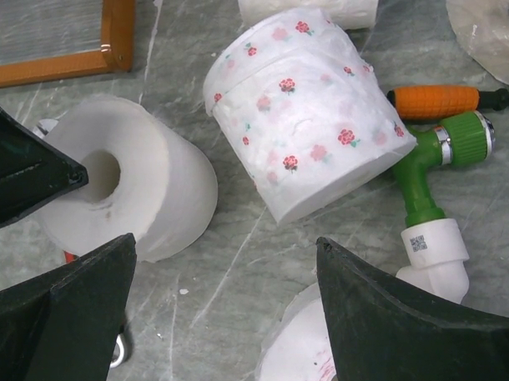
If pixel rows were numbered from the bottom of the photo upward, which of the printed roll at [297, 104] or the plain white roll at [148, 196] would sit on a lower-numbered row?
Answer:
The plain white roll
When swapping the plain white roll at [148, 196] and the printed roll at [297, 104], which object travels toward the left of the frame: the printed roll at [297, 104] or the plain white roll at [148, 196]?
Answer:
The printed roll
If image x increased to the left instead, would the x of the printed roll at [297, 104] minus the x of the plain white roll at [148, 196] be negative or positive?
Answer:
Negative
